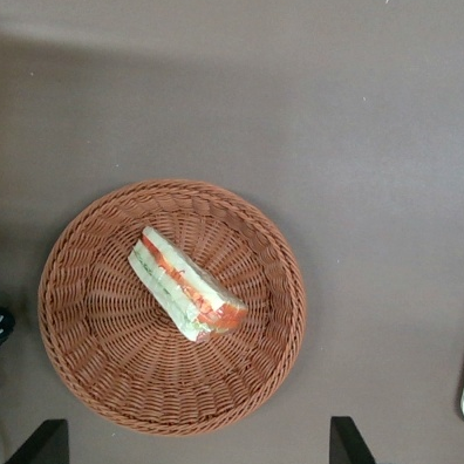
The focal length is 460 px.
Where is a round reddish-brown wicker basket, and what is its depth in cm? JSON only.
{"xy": [118, 354], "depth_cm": 53.7}
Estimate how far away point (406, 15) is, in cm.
53.2
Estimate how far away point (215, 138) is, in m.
0.532
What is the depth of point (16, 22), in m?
0.500
